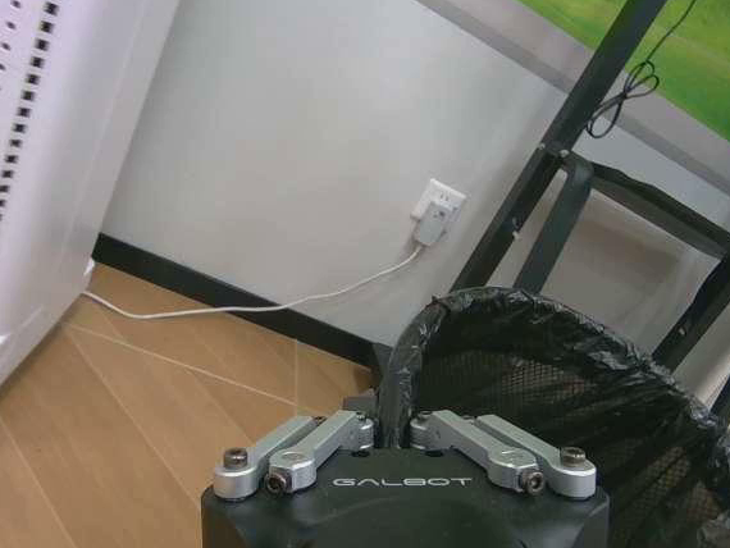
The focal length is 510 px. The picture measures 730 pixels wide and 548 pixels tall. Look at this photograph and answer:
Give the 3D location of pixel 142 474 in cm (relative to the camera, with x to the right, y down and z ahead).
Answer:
(-27.3, 24.6, 60.7)

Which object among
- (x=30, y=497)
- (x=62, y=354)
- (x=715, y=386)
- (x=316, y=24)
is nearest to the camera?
(x=30, y=497)

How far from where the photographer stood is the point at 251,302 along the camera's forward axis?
3.435 ft

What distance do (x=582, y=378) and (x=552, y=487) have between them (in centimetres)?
14.8

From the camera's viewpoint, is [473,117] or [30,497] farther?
[473,117]

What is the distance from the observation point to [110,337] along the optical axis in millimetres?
803

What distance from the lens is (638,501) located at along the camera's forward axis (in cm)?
26.2

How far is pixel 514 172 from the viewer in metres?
1.025

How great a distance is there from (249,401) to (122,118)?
47.1 cm

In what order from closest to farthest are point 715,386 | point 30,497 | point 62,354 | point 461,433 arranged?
point 461,433, point 30,497, point 62,354, point 715,386

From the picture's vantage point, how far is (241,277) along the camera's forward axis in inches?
40.86

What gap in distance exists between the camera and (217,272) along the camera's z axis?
1028mm

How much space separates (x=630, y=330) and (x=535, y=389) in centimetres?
107.0

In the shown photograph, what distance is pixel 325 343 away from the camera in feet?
3.631

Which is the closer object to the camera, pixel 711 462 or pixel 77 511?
pixel 711 462

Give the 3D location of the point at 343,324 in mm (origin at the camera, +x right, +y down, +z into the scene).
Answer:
(-47, 112, 1105)

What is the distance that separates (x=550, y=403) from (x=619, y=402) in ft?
0.117

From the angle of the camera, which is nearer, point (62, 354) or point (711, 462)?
point (711, 462)

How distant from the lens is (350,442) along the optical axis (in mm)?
178

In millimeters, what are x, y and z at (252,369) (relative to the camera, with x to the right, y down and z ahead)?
(-206, 176, 922)

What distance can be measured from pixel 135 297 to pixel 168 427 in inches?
12.97

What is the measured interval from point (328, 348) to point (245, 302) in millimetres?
209

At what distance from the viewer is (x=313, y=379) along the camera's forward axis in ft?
3.247
